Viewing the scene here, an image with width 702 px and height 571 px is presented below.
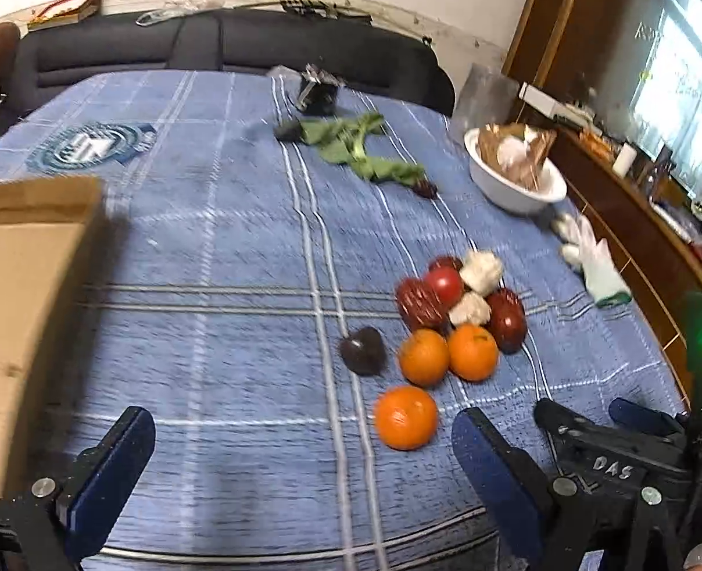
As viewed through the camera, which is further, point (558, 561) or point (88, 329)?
point (88, 329)

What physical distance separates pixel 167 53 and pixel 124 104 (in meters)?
0.870

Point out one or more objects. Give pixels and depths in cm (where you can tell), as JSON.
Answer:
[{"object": "bright window", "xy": [683, 59]}, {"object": "dark sofa", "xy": [247, 45], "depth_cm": 100.9}]

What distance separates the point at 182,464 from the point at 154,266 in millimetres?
132

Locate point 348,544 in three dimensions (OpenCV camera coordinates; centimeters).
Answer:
(0.3, 11.5, 12.9)

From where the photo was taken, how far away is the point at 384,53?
44.52 inches

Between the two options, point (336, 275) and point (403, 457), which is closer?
point (403, 457)

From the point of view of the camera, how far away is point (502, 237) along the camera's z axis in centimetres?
35.0

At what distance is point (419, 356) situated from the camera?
0.621ft

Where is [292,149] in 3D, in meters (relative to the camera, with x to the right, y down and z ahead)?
(-0.061, -0.149, 0.368)

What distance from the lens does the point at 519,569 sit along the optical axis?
13.1 centimetres

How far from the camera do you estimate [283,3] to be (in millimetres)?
1039

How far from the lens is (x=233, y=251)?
9.33 inches

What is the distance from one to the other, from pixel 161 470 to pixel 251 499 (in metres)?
0.043

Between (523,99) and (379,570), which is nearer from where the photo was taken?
(379,570)

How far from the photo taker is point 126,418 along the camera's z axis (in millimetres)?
86

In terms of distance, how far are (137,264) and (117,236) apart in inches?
1.40

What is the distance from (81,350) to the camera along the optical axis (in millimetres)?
152
